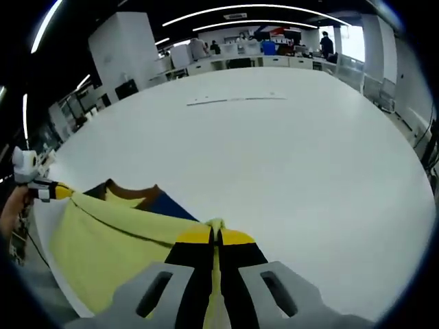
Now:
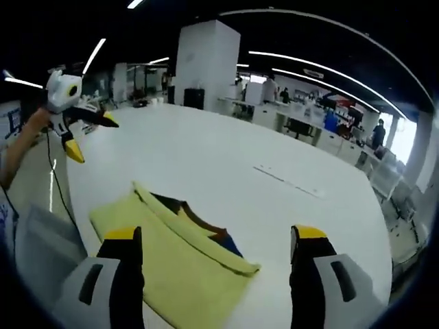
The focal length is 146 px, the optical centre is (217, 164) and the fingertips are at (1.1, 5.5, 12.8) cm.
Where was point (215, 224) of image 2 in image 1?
[143, 186]
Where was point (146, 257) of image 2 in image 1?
[84, 267]
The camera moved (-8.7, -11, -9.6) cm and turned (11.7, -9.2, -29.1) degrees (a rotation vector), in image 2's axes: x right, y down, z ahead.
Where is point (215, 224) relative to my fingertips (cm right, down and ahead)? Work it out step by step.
Match in image 1: (143, 186)
Lens distortion: too large to triangulate
Depth: about 30.6 cm
Right of the camera: about -0.3 cm
Down from the camera: about 13.3 cm
From the fingertips = (right, down, depth) - fingertips = (-0.3, 13.3, 30.6) - (1.1, 5.5, 12.8) = (-1.4, 7.8, 17.8) cm
Between the fingers? no
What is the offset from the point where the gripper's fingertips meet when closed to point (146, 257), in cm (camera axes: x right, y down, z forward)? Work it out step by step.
Match in image 1: (84, 267)
Lens distortion: too large to triangulate
Depth: about 20.5 cm
Right of the camera: about -13.0 cm
Down from the camera: about 17.0 cm
From the fingertips = (right, down, depth) - fingertips = (-13.0, 17.0, 20.5) - (1.1, 5.5, 12.8) = (-14.1, 11.5, 7.7) cm
Between the fingers? no
